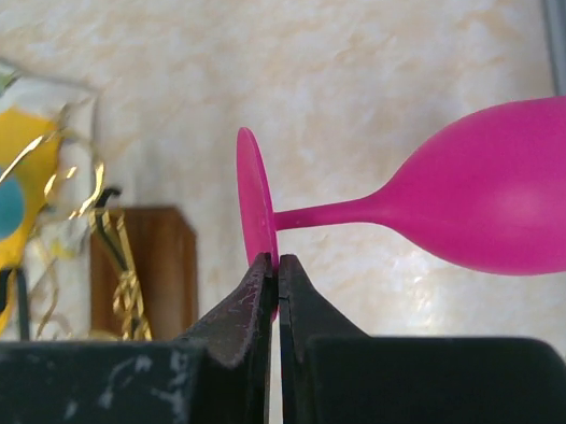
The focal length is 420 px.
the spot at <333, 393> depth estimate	3.3 cm
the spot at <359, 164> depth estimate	50.6 cm
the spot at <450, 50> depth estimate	49.5 cm
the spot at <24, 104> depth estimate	49.0 cm
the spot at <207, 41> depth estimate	52.9 cm
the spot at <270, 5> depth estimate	52.1 cm
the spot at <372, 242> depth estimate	50.3 cm
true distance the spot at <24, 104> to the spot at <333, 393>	56.8 cm
